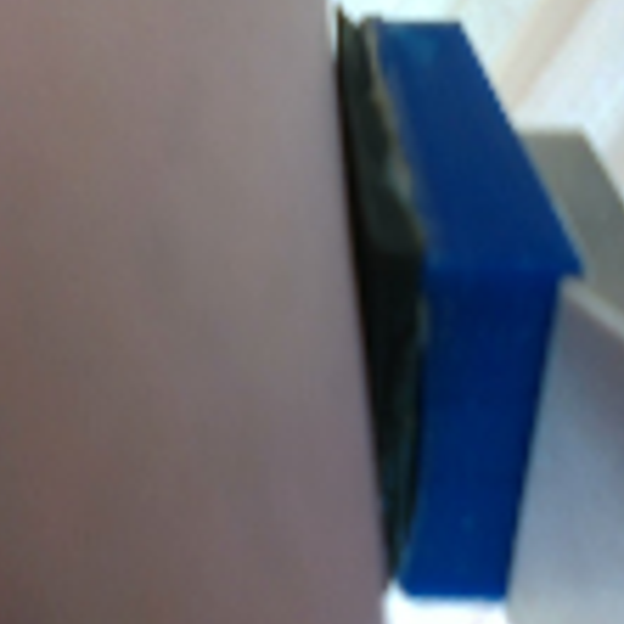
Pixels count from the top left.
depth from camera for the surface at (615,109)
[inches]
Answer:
20.1in
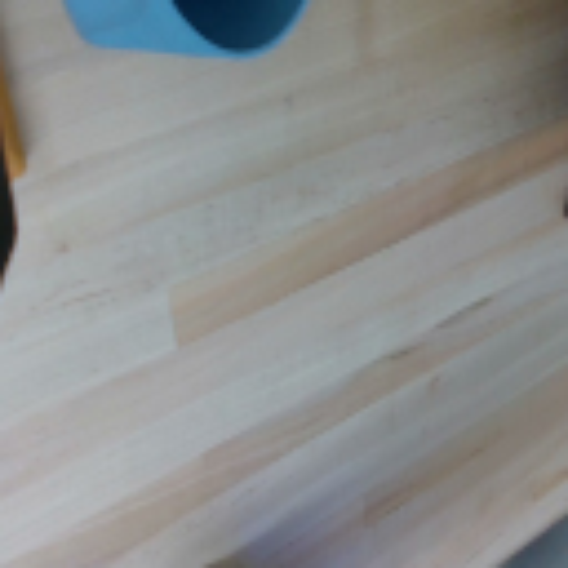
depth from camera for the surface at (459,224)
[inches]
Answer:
18.1in
